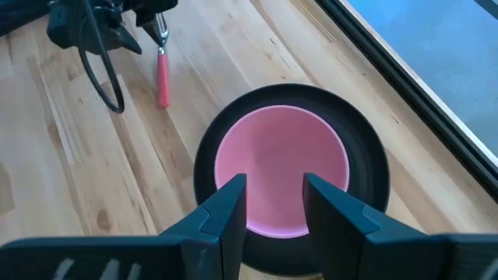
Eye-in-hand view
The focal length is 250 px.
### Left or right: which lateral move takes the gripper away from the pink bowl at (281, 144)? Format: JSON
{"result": "left"}

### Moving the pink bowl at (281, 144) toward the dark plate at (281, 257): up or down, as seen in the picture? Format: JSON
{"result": "down"}

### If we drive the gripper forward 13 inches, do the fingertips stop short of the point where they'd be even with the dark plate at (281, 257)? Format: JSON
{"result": false}

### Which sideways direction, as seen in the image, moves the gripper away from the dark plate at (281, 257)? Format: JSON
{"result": "left"}

